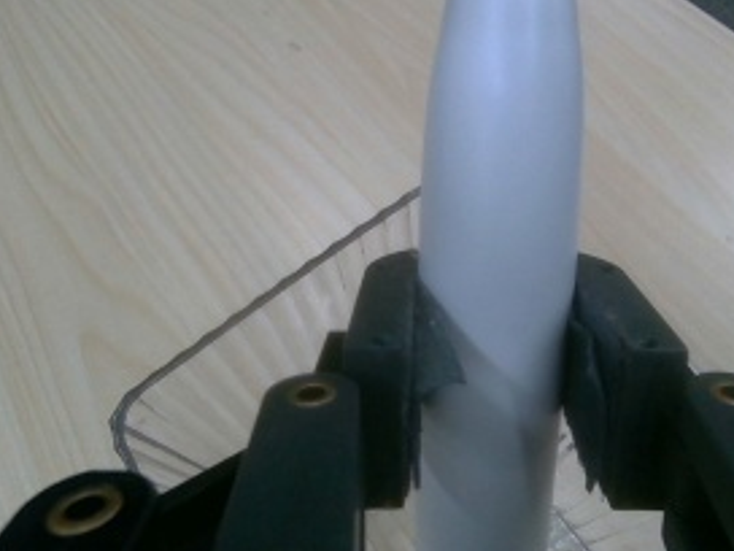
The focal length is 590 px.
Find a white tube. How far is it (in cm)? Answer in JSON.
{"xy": [503, 109], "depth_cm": 8.1}
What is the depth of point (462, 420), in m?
0.090
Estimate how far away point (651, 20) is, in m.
0.336
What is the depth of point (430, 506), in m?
0.098
